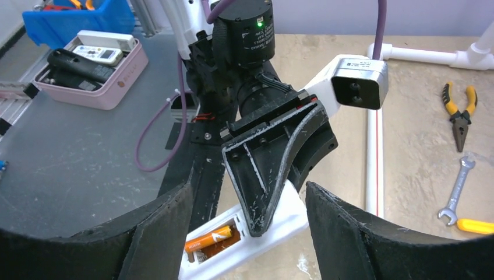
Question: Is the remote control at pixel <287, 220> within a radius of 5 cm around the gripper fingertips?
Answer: Nope.

